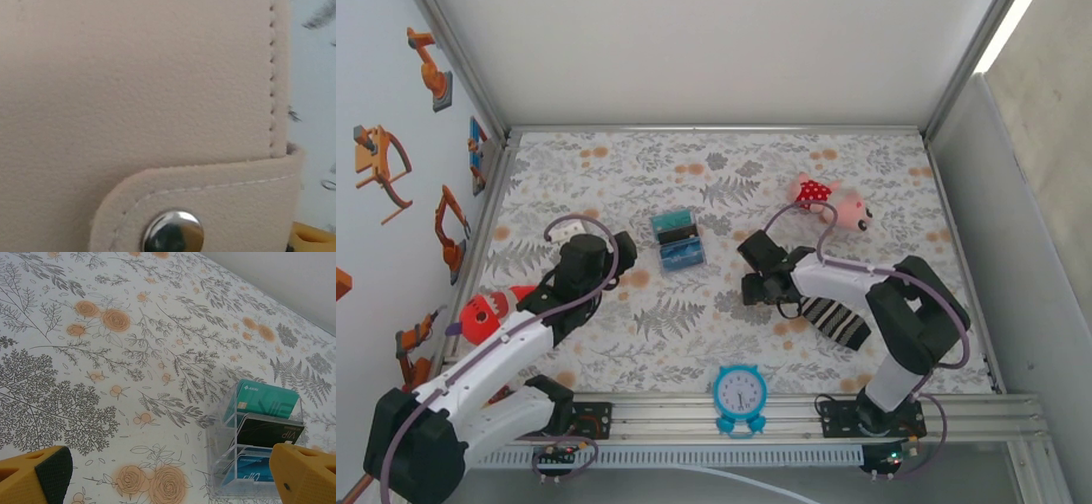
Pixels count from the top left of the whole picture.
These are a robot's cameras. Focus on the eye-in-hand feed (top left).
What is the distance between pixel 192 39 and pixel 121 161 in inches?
0.86

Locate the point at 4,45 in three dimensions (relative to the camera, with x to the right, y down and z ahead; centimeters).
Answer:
(-2.3, -1.2, 5.3)

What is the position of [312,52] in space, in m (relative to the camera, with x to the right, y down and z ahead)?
(0.033, -0.017, 0.093)

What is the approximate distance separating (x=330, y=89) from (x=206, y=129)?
45mm

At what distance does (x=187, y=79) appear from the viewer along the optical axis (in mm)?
61

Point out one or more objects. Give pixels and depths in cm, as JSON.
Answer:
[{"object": "card holder", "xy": [82, 80], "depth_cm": 5.6}]

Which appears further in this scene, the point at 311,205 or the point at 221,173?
the point at 311,205

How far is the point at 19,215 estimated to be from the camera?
5.9 centimetres

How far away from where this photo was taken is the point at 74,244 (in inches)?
2.42

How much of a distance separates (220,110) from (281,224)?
0.024 m

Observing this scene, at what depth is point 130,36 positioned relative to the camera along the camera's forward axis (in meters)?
0.057

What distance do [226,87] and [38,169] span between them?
1.26 inches

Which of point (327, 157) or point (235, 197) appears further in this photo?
point (327, 157)

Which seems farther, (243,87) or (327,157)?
(327,157)

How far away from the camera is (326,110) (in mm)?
96

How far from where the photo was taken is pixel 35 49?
5.4 cm

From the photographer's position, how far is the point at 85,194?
0.197 ft

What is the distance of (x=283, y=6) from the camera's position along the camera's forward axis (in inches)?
2.50
